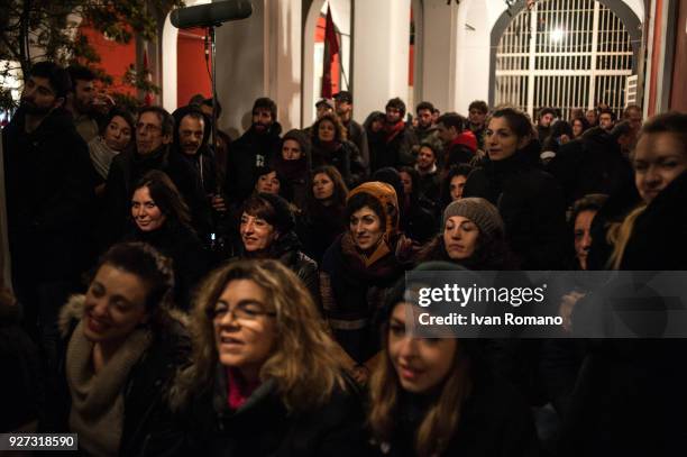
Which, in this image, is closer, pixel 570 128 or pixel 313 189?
pixel 313 189

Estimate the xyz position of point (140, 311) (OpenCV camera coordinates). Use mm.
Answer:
(-655, 269, 2721)

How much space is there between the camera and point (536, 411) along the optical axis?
2783 millimetres

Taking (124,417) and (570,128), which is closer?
(124,417)

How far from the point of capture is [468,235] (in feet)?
11.4

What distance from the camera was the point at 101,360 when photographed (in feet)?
8.86

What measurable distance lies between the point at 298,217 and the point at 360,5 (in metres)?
7.26

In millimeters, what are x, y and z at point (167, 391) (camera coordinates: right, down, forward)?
(-542, 502, 2598)

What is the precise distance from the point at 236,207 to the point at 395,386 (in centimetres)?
412

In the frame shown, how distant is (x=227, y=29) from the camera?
8477 millimetres

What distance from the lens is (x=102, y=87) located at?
717cm

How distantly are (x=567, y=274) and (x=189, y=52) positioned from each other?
64.1ft

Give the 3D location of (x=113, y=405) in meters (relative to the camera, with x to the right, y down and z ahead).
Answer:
(-0.72, 0.56, 2.65)

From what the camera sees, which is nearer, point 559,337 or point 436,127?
point 559,337

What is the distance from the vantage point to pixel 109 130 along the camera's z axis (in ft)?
18.2

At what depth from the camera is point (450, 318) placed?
7.45 ft

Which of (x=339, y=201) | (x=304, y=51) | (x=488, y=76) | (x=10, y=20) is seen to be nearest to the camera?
(x=339, y=201)

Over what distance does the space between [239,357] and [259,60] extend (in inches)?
252

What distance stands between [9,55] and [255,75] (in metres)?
2.76

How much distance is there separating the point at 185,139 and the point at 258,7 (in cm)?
335

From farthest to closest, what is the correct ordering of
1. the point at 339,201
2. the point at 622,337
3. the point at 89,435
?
the point at 339,201 > the point at 89,435 > the point at 622,337

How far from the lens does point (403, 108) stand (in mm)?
8977

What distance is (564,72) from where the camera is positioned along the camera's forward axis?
79.2 ft
